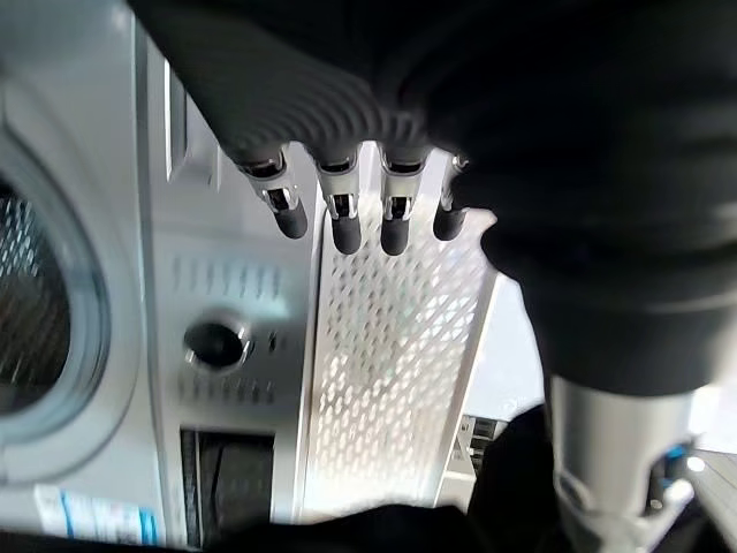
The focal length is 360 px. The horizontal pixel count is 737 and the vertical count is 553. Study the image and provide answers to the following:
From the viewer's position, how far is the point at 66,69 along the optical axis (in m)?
0.249

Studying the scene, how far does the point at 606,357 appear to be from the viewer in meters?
0.065

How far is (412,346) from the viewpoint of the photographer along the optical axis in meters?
0.335

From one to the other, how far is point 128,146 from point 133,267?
0.304 feet

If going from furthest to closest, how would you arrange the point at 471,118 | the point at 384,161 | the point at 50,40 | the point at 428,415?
the point at 428,415 > the point at 50,40 > the point at 384,161 > the point at 471,118

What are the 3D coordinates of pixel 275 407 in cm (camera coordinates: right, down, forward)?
(-9.5, 10.3, 34.1)

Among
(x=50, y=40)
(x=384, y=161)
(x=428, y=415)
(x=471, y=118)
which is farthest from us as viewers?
(x=428, y=415)

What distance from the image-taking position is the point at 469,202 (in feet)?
0.236

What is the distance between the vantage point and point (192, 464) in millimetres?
363

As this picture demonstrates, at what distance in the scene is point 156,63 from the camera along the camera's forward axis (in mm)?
246

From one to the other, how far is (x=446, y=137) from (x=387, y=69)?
16 millimetres

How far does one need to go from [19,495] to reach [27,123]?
15.81 inches

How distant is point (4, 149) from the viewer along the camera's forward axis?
0.894 ft

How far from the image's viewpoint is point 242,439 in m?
0.353

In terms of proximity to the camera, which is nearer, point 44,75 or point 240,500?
point 44,75

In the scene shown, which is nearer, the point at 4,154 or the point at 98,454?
the point at 4,154

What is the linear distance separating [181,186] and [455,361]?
27.0 cm

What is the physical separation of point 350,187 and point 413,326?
202 millimetres

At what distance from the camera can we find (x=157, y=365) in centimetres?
32.2

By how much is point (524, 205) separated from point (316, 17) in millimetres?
45

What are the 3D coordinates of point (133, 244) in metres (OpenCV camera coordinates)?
(-0.193, -0.042, 0.288)

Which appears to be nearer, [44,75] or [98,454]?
[44,75]

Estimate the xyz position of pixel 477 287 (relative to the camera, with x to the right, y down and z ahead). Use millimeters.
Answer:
(86, -9, 308)
